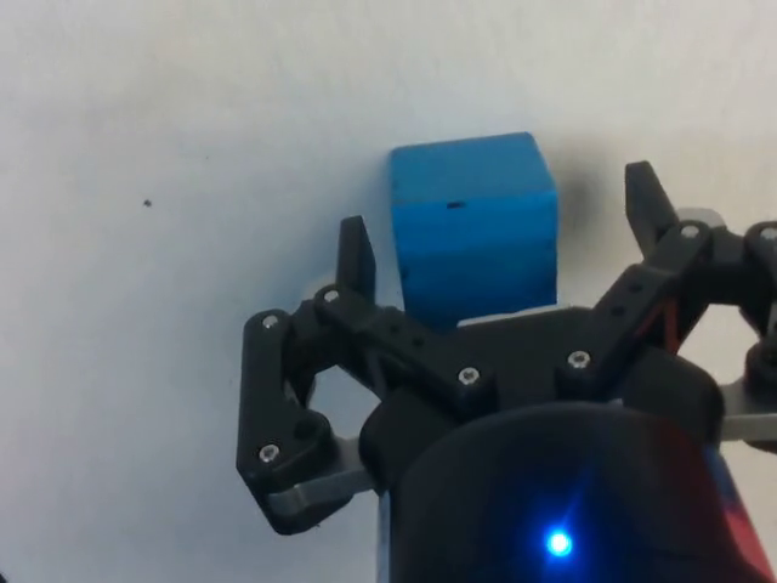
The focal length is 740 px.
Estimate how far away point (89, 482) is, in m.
0.361
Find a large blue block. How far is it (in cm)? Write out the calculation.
Position in the image: (476, 201)
Endpoints: (396, 241), (557, 222)
Span in the image = √((557 − 396)² + (241 − 222)²) = 162 px
Actual span ≈ 4.7 cm
Depth = focal length × actual span ÷ span in the image = 740 × 4.7 ÷ 162 = 21.5 cm
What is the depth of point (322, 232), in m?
0.284
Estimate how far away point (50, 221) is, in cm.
28.3
